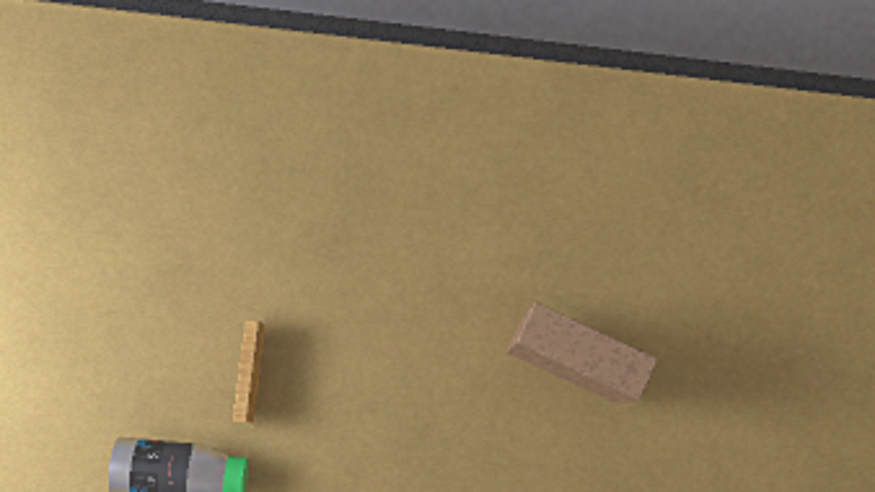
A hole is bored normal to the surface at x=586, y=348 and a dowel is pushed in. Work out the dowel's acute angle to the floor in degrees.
90°.
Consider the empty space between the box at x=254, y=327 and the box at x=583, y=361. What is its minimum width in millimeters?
180 millimetres.
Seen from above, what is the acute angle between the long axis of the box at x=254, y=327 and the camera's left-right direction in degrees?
84°.
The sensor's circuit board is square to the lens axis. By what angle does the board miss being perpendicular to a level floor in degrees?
83°.
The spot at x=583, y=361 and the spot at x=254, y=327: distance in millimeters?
242 millimetres.
